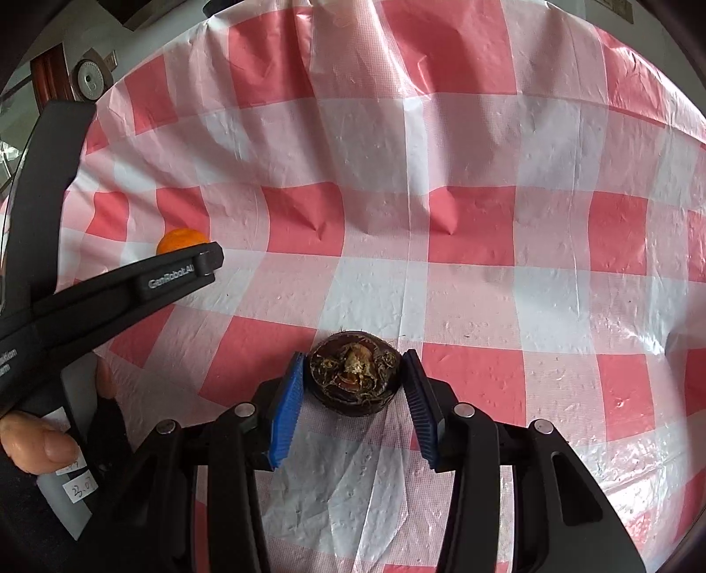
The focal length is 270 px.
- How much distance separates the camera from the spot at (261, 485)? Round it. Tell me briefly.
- The depth of the spot at (261, 485) is 0.10 m.
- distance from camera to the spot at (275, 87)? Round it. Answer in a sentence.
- Along the camera's viewing axis, the spot at (275, 87) is 0.11 m out.
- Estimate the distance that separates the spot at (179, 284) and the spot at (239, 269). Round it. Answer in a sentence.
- The real-world distance between the spot at (179, 284) and the spot at (239, 269) is approximately 0.09 m.
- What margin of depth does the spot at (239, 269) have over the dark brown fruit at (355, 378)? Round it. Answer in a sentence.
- Seen from the camera, the spot at (239, 269) lies further off than the dark brown fruit at (355, 378) by about 0.08 m.
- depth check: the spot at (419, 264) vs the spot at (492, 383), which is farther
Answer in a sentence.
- Comparing how far the spot at (419, 264) and the spot at (492, 383) are from the camera, the farther is the spot at (419, 264).
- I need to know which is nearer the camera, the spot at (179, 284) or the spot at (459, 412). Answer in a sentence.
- Comparing how far the spot at (179, 284) and the spot at (459, 412) are from the camera, the nearer is the spot at (459, 412).
